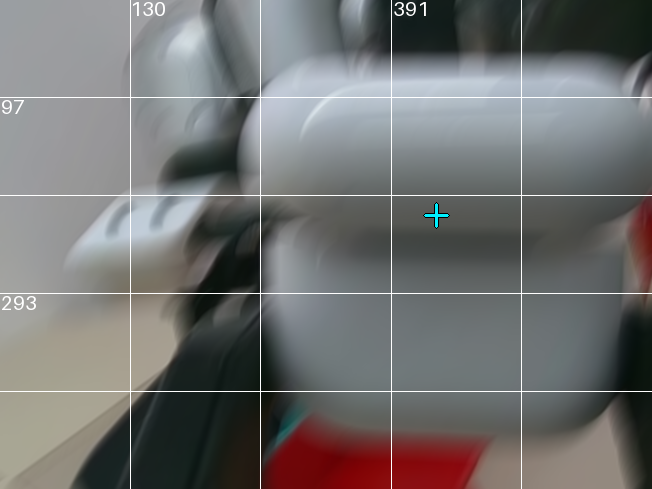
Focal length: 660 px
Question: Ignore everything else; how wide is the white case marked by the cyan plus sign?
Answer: 0.048 metres

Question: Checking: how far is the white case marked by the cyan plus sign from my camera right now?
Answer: 0.079 metres

